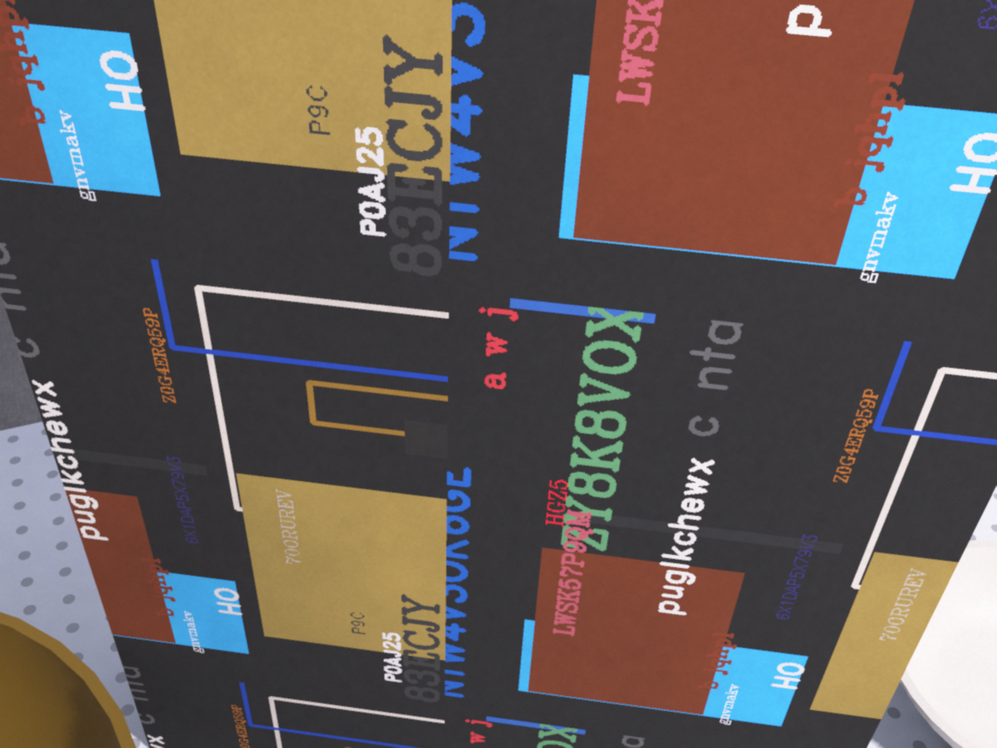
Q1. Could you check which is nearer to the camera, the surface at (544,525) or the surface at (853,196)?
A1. surface at (853,196)

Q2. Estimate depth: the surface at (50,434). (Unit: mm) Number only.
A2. 224

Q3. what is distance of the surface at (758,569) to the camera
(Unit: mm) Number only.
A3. 222

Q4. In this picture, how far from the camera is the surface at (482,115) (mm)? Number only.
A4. 164

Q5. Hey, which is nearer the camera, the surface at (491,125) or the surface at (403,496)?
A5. surface at (491,125)

